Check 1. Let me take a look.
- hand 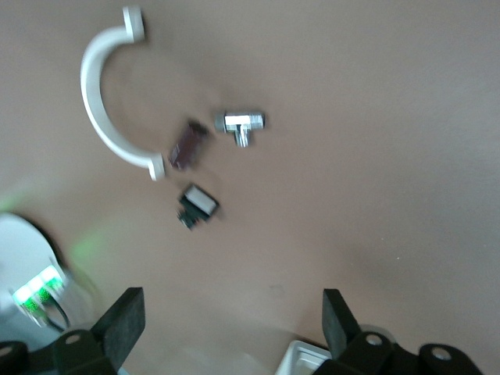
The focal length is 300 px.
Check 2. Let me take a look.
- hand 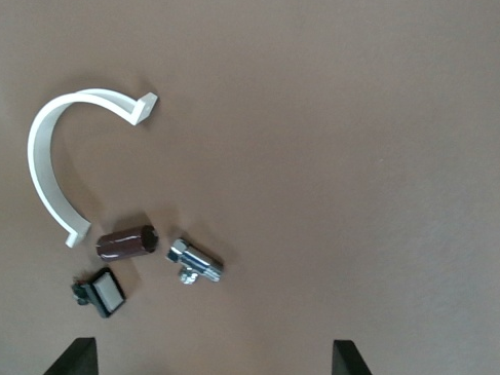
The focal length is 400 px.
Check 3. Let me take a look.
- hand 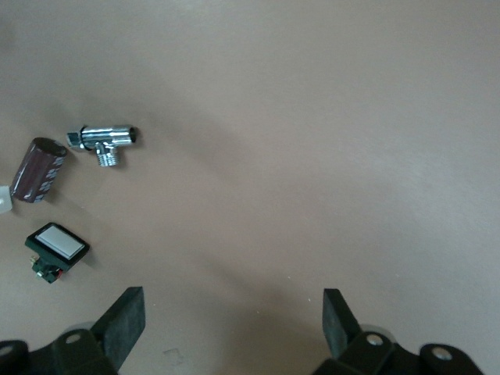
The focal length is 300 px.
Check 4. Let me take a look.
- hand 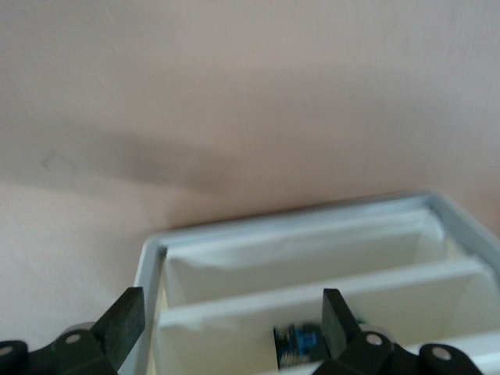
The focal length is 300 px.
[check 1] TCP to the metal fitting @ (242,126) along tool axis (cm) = 20
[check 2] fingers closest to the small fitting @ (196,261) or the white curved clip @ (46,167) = small fitting
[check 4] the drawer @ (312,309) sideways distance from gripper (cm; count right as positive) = 6
